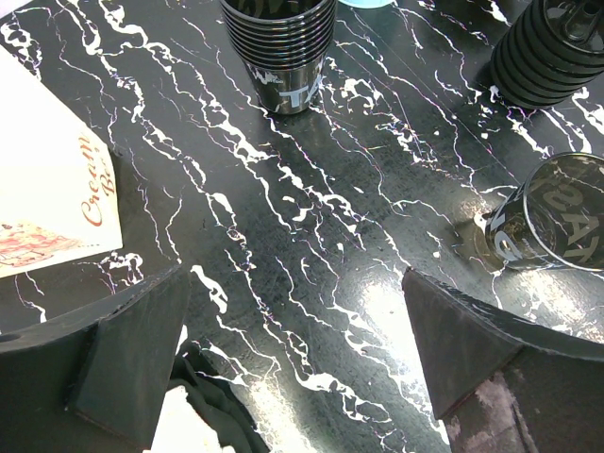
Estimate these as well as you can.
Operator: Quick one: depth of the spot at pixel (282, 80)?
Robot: Approximately 306 millimetres.
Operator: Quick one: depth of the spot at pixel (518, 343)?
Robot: Approximately 74 millimetres.
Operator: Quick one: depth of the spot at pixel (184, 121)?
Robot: Approximately 383 millimetres.
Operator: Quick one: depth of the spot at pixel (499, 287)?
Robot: Approximately 337 millimetres.
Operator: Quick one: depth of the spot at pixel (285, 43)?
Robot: Approximately 260 millimetres.
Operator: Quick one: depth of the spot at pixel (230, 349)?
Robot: Approximately 327 millimetres.
